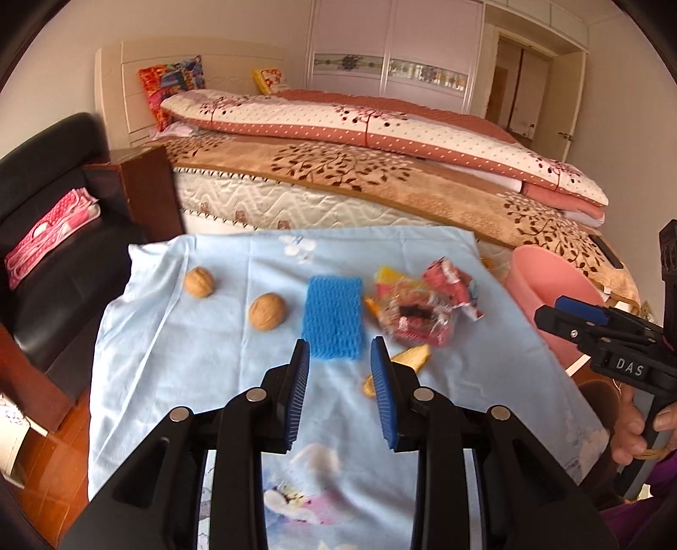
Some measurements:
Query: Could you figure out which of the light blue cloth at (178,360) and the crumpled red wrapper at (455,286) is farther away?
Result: Looks like the crumpled red wrapper.
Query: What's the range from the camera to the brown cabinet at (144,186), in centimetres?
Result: About 59.4 centimetres from the camera.
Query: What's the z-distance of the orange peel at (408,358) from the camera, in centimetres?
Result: It's roughly 22.0 centimetres from the lens.
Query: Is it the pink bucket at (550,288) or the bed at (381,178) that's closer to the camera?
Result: The pink bucket is closest.
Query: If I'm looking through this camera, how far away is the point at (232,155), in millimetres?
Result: Somewhere near 665 millimetres.
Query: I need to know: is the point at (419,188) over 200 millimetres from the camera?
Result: Yep.
